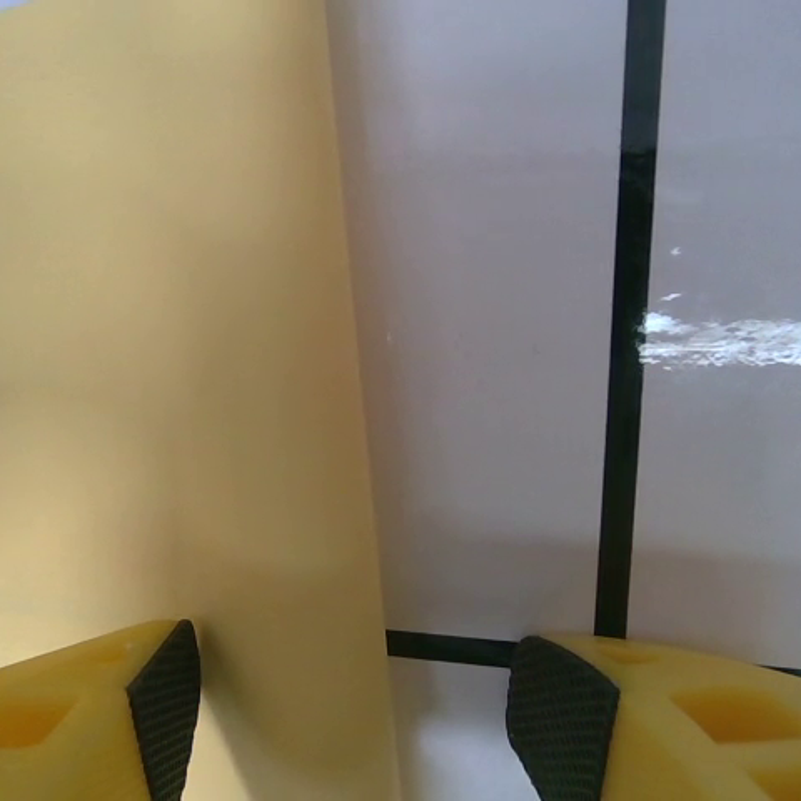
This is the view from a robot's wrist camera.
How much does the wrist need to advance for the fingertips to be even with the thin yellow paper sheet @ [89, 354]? 1.1 centimeters
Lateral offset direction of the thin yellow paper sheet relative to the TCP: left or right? left
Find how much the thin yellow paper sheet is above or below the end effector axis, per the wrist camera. up 4.0 centimeters
